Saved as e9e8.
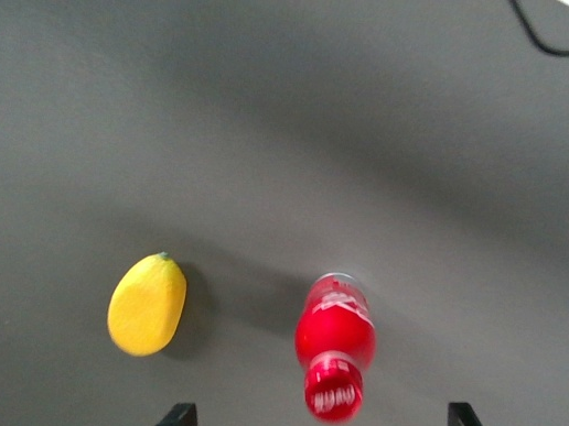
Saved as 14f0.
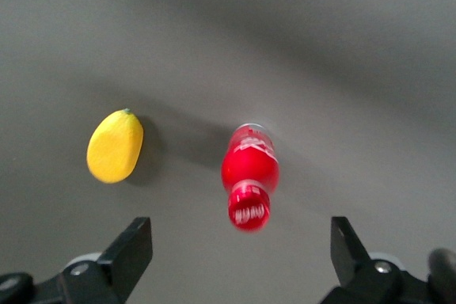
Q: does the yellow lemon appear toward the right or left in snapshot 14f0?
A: left
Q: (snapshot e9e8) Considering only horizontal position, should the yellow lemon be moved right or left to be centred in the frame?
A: right
